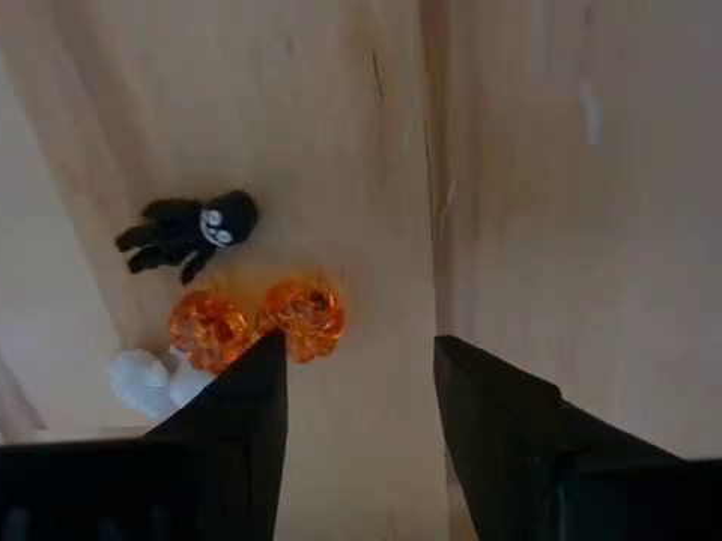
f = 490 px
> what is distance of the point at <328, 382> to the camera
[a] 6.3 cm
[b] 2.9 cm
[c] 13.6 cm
[c]
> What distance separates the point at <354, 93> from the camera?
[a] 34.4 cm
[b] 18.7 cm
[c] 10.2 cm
[c]
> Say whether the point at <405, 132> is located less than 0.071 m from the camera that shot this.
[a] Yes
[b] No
[b]
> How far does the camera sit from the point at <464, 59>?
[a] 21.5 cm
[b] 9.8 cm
[b]
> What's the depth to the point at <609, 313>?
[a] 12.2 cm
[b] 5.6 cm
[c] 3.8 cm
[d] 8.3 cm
[a]
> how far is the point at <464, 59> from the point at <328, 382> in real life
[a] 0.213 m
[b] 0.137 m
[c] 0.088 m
[c]
